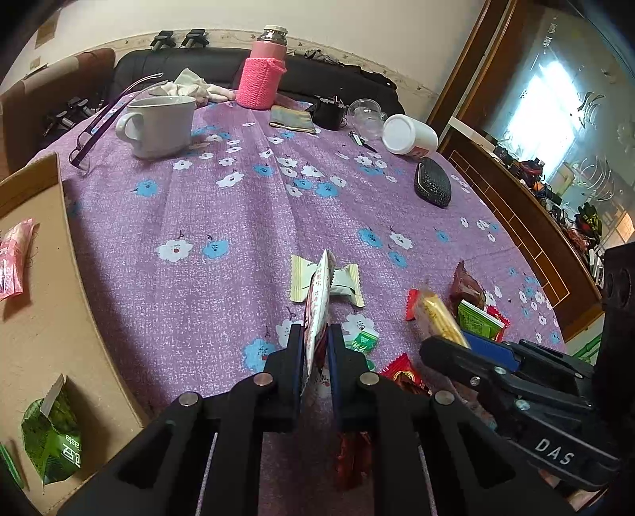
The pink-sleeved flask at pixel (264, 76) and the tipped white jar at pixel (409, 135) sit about 30.0 cm from each other.
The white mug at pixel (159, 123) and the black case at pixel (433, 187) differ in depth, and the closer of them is the white mug.
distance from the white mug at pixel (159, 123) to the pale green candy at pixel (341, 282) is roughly 23.8 cm
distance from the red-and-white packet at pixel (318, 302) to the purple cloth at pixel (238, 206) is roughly 13.0 cm
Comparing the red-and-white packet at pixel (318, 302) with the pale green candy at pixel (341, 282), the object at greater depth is the pale green candy.
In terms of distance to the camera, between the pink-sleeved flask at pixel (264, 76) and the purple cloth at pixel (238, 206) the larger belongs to the pink-sleeved flask.
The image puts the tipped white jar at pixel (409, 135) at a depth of 39.4 cm.
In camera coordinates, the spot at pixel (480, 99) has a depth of 91.3 cm.
